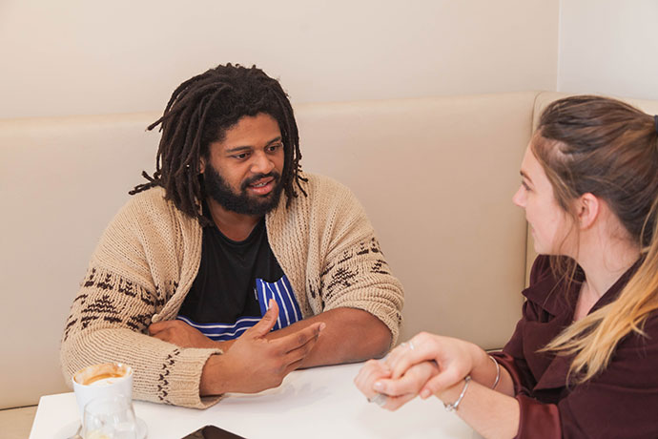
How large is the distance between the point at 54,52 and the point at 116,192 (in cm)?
38

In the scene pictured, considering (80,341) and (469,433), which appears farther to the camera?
(80,341)

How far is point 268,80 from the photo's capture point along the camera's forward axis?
1.57 m

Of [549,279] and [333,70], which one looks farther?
[333,70]

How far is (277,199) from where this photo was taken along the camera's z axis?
1530 millimetres

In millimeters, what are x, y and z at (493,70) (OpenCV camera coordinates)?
(458, -415, 2111)

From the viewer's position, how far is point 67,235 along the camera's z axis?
172cm

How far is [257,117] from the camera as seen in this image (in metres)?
1.51

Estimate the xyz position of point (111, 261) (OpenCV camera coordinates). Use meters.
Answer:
(-0.41, 0.08, 1.42)

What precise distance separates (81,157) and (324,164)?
56 cm

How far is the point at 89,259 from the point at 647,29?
1.40m

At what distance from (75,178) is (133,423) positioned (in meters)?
0.84

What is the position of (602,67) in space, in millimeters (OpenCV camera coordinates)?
(696, -388, 1934)

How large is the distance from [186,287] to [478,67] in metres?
1.08

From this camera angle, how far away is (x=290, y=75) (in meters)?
1.96

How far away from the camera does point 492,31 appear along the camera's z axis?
2.08m

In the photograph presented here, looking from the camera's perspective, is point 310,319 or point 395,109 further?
point 395,109

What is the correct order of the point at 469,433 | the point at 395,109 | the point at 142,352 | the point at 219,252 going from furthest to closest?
the point at 395,109, the point at 219,252, the point at 142,352, the point at 469,433

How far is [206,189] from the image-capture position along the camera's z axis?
5.16 feet

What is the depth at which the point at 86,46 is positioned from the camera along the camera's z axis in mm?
1815

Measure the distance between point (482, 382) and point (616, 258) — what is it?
258 mm

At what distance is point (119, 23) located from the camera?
182 cm

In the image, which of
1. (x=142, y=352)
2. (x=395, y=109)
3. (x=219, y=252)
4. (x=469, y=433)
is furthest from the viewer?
(x=395, y=109)
